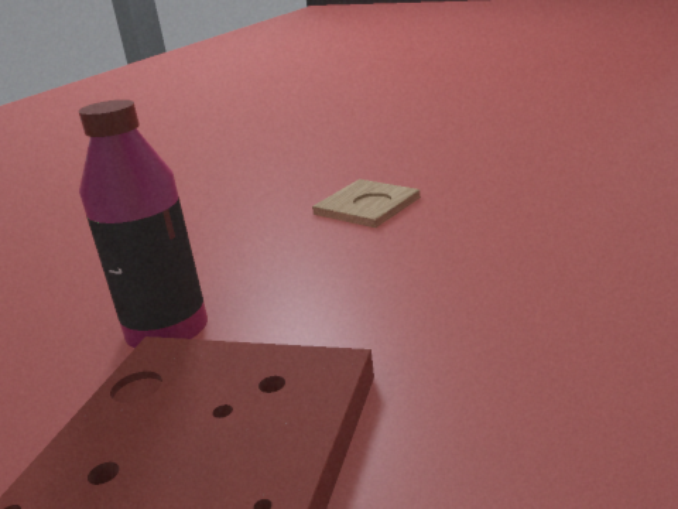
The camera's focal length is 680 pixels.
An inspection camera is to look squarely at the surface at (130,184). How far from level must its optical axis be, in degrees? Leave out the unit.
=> 25
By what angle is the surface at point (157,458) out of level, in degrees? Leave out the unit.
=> 0
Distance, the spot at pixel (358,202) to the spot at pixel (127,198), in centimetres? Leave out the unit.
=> 25
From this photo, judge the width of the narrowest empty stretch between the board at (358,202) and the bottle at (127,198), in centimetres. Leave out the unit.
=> 16
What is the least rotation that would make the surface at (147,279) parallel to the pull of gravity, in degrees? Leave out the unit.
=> 0
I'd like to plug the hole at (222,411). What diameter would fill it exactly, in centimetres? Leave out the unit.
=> 1
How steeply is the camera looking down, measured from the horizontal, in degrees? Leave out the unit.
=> 27
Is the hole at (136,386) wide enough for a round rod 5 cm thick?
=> nope
